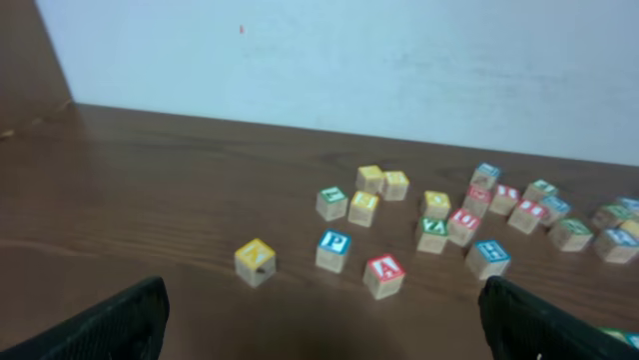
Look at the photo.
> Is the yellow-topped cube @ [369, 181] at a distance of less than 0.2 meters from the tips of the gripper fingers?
No
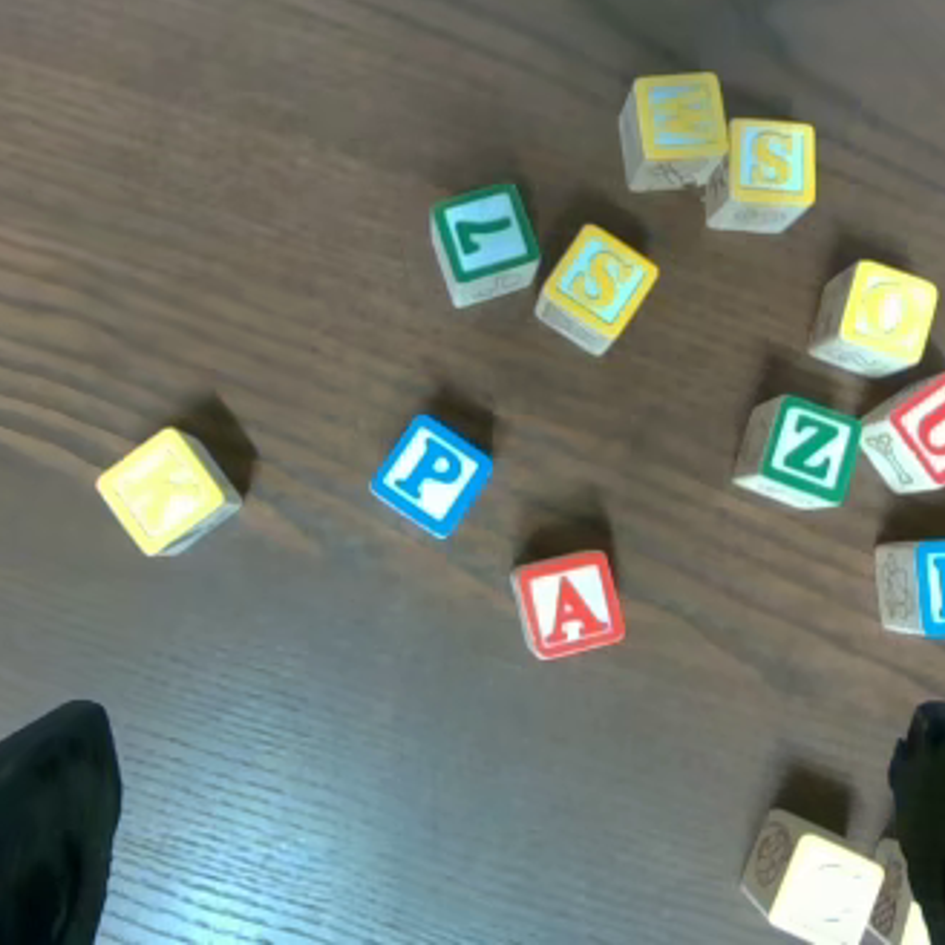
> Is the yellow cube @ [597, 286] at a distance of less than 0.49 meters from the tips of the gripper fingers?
Yes
